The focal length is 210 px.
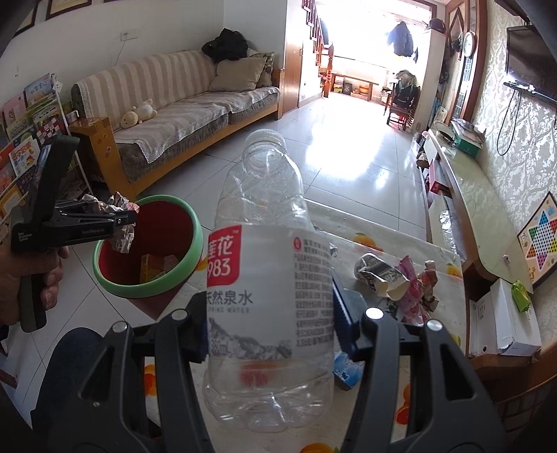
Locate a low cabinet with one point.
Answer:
(467,194)

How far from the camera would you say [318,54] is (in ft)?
8.19

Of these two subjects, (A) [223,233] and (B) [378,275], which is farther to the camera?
(B) [378,275]

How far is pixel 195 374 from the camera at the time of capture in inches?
8.52

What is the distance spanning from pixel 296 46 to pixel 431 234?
234.6 centimetres

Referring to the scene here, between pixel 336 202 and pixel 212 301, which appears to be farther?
pixel 336 202

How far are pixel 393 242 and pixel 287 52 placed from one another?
2249 millimetres

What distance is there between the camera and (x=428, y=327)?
5.9 cm

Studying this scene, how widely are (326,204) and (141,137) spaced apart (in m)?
1.06

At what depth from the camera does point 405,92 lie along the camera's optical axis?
2.10 metres

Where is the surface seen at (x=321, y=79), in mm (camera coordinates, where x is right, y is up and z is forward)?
(742, 2342, 3019)

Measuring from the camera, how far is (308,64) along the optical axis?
92.22 inches

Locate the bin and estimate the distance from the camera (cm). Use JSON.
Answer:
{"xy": [195, 243], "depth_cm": 34.8}

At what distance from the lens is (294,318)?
7.1cm

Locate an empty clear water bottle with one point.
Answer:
[268,279]

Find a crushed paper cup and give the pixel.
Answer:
(379, 275)

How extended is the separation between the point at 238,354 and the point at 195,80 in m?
2.04

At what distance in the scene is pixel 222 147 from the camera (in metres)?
1.59

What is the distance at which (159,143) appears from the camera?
926 millimetres

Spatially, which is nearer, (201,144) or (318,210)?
(318,210)

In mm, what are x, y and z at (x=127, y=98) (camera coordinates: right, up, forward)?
(-1025, 823, 1029)
